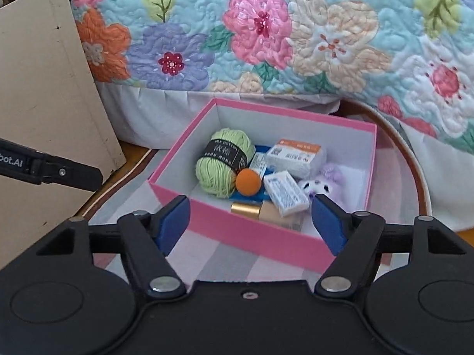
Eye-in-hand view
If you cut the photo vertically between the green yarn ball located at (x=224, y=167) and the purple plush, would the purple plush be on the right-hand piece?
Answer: yes
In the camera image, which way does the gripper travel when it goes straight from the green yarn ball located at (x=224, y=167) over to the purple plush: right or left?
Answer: right
